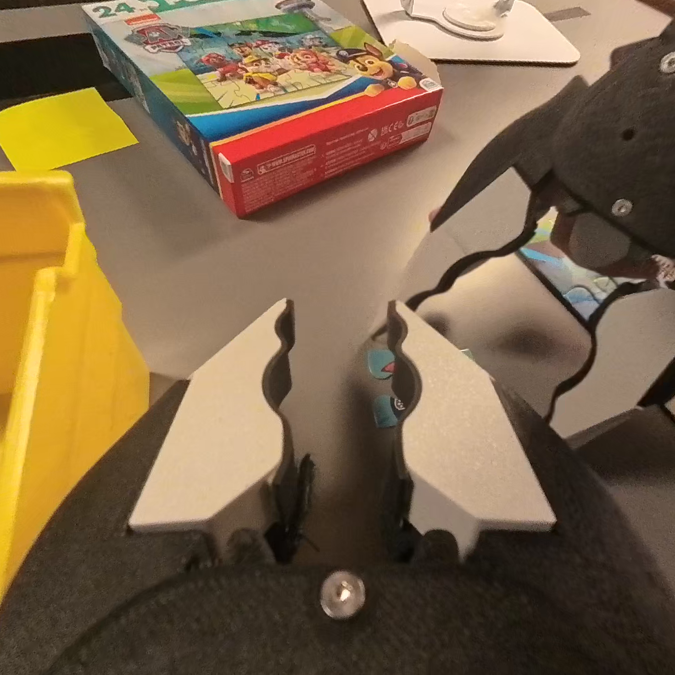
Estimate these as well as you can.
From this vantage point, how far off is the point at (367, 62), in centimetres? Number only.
29
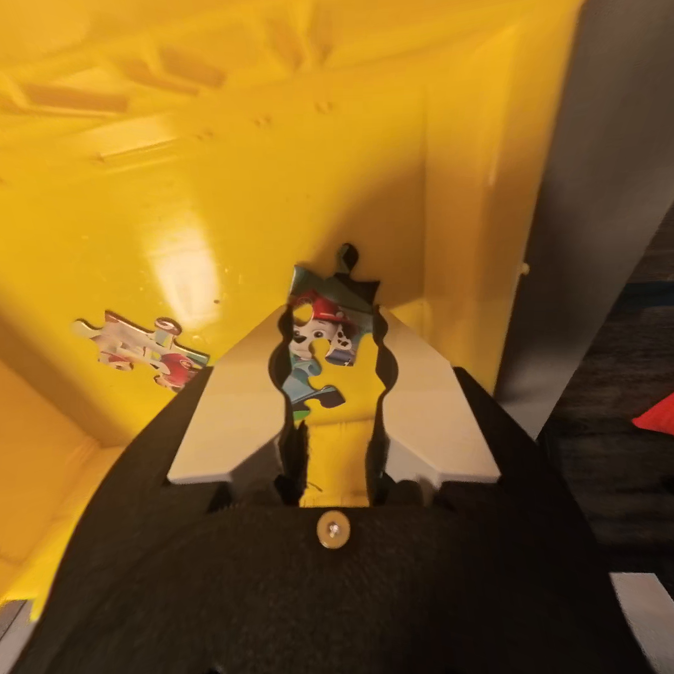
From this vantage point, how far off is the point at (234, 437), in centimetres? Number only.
7
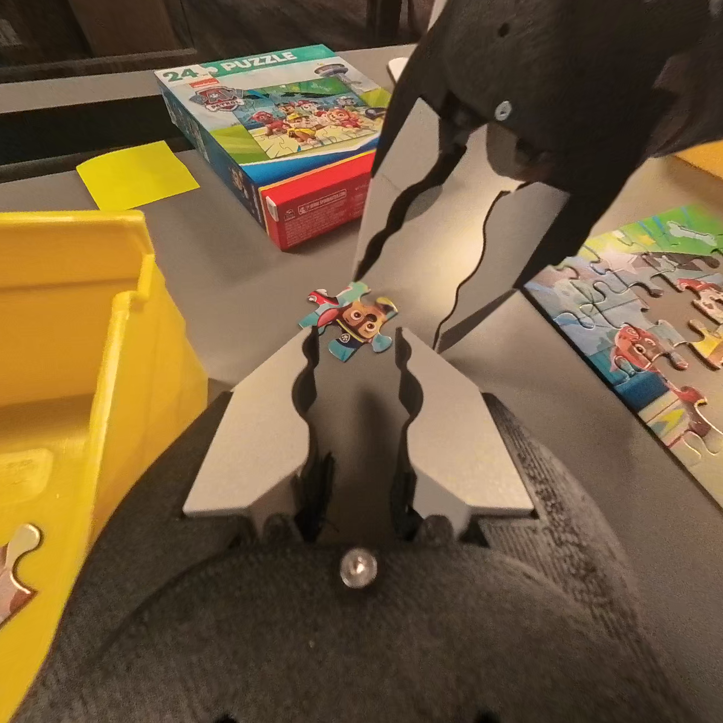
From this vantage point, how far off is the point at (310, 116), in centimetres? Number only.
26
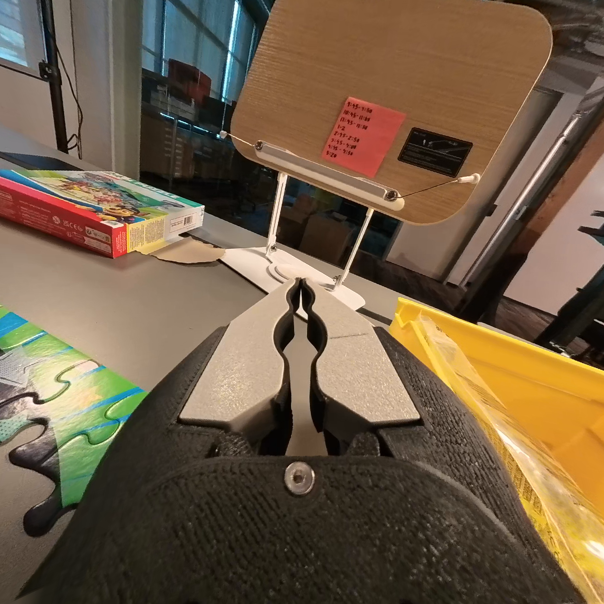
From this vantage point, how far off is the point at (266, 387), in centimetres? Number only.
7
